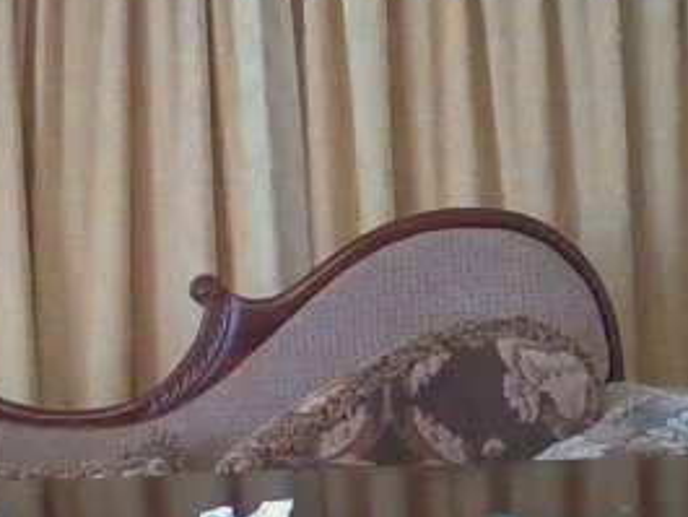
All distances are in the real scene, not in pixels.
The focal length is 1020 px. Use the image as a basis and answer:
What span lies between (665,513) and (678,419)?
0.98m

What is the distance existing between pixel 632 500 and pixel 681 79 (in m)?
2.18

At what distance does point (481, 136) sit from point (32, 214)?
1166 millimetres

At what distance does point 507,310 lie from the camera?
2020mm

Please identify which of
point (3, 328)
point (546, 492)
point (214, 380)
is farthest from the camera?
point (3, 328)

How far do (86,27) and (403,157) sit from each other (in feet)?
2.88

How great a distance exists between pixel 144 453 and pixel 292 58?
1.18 m

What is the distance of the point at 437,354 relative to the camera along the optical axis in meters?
1.83

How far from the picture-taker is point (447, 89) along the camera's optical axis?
105.14 inches

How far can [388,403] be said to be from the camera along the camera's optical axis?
180.2 centimetres

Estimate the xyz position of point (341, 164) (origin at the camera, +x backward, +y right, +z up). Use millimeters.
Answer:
(-2639, -12, 238)

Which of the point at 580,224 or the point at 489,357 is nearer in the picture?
the point at 489,357

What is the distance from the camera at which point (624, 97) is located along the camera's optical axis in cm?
269.0

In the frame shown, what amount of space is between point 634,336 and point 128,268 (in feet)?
4.25

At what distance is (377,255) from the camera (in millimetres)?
2083

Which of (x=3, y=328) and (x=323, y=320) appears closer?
(x=323, y=320)

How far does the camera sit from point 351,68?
8.633 feet

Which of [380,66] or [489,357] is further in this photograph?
[380,66]

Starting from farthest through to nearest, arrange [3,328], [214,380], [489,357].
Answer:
[3,328], [214,380], [489,357]

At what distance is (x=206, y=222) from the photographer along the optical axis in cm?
255.8

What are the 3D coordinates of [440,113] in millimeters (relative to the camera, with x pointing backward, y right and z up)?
(-2669, 237, 370)

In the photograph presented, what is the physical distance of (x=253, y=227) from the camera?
2555 mm

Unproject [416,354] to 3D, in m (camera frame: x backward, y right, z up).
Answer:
(-1.829, 0.124, -0.171)
